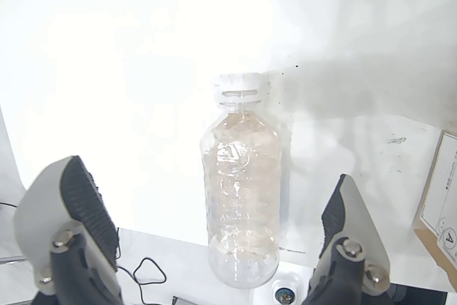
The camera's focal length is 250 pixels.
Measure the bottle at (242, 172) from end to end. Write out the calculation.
Real size ≈ 18.9 cm
Edge pixels: (236, 73), (251, 287)
Size in the image = √((251 − 236)² + (287 − 73)²) = 215 px
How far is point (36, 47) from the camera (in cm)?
25.2
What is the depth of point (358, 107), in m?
0.197
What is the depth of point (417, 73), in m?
0.177
